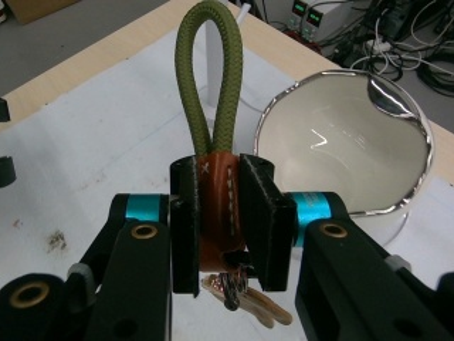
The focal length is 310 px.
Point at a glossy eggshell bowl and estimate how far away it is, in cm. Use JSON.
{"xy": [345, 139], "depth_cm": 29.2}
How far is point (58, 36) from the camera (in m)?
1.531
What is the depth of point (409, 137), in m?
0.222
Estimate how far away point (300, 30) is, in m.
1.358
